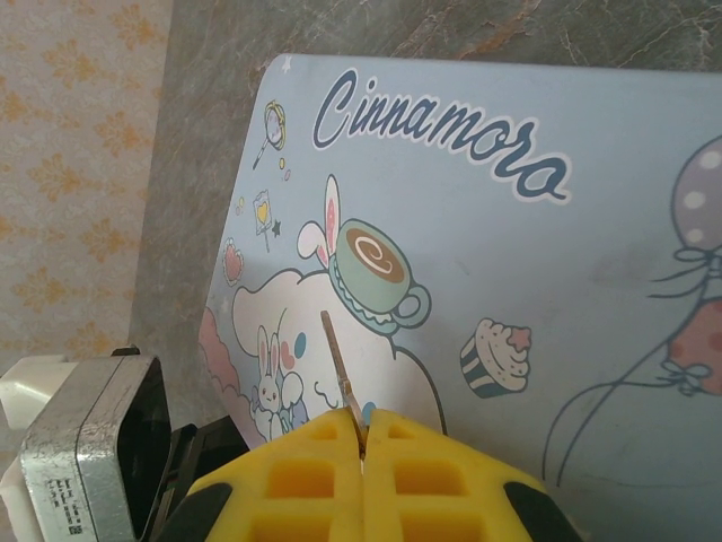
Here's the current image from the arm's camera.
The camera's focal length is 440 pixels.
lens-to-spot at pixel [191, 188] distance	17 in
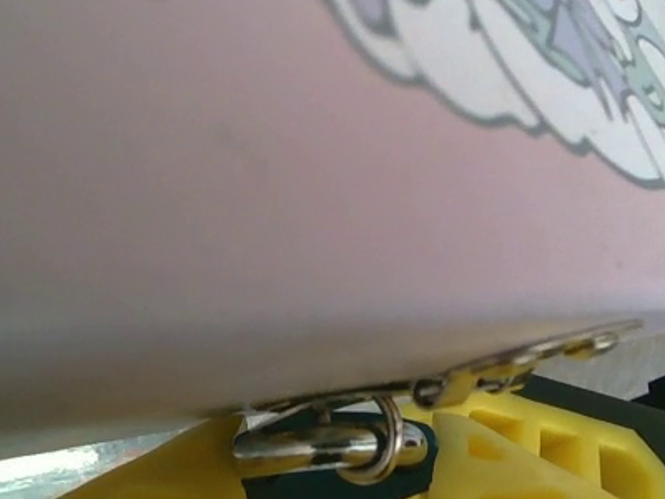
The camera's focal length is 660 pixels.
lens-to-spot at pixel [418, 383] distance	3 in
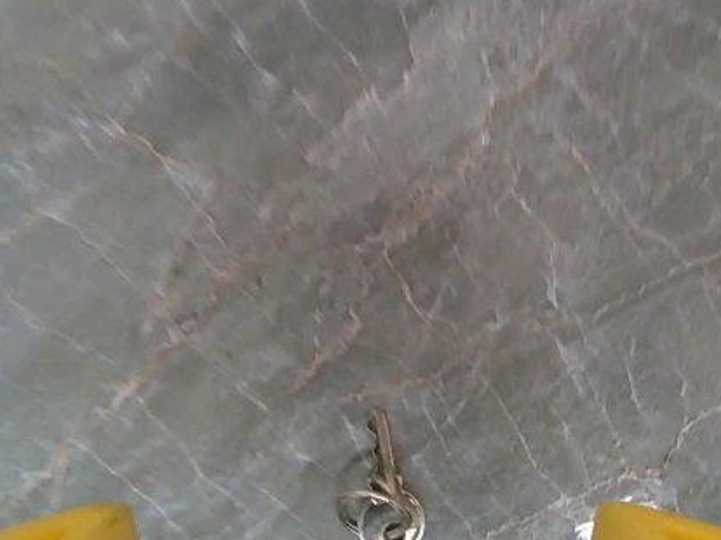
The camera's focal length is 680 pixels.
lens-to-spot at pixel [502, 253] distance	6 in
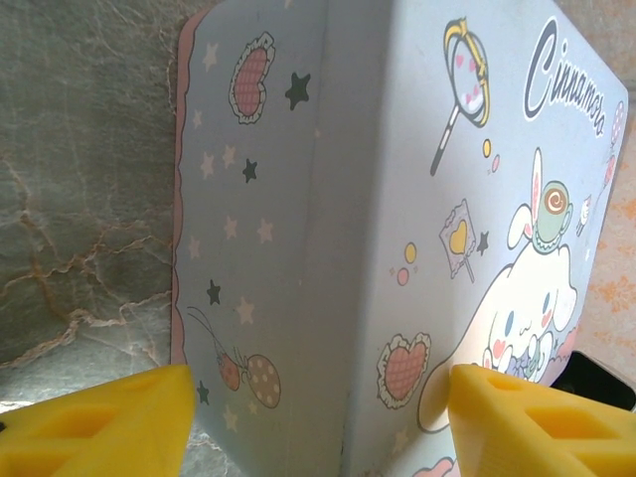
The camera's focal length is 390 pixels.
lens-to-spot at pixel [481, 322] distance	4 in
